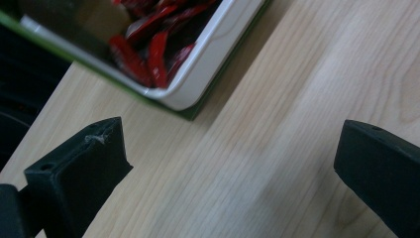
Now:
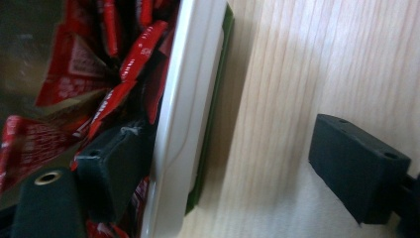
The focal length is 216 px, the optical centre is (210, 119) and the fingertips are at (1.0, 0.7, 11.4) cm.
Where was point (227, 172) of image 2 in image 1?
[227, 104]
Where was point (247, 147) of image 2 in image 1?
[250, 91]
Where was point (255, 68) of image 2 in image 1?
[284, 25]
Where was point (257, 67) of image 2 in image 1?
[286, 25]
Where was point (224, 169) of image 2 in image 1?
[226, 100]
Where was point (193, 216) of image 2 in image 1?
[186, 128]
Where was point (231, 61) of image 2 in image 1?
[265, 17]
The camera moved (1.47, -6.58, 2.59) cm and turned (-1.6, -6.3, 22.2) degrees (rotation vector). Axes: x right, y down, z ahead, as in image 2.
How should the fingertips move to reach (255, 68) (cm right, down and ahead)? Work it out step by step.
Match in image 1: (284, 25)
Lens distortion: small
With the camera's turn undone = (284, 25) rotated by (1.6, 6.3, -22.2) degrees = (267, -12)
Disparity in y = -12 − 68 = -80 px
Pixels from centre = -12 − 119 = -131 px
Depth = (focal length × move down − pixels from centre × move ahead) / disparity = (216 × (-6.58) − (-131) × 2.59) / (-80) = (-1421.28 − (-339.29)) / (-80) = -1081.99 / (-80) = 13.5 cm
Right of the camera = (x − centre x) × depth / focal length = (255 − 210) × 13.5 / 216 = 2.8 cm
Down from the camera = (y − centre y) × depth / focal length = (68 − 119) × 13.5 / 216 = -3.2 cm
Offset = (right, down, depth) − fingertips = (2.8, -3.2, 13.5) − (1.0, 0.7, 11.4) = (1.8, -3.9, 2.1) cm
If I closed now, would that point be between the fingertips? no
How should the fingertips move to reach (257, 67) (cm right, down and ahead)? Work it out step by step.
Match in image 1: (286, 25)
Lens distortion: small
With the camera's turn undone = (286, 25) rotated by (1.6, 6.3, -22.2) degrees = (269, -13)
Disparity in y = -13 − 67 = -80 px
Pixels from centre = -13 − 119 = -132 px
Depth = (focal length × move down − pixels from centre × move ahead) / disparity = (216 × (-6.58) − (-132) × 2.59) / (-80) = (-1421.28 − (-341.88)) / (-80) = -1079.4 / (-80) = 13.5 cm
Right of the camera = (x − centre x) × depth / focal length = (257 − 210) × 13.5 / 216 = 2.9 cm
Down from the camera = (y − centre y) × depth / focal length = (67 − 119) × 13.5 / 216 = -3.2 cm
Offset = (right, down, depth) − fingertips = (2.9, -3.2, 13.5) − (1.0, 0.7, 11.4) = (1.9, -3.9, 2.1) cm
If I closed now, would that point be between the fingertips? no
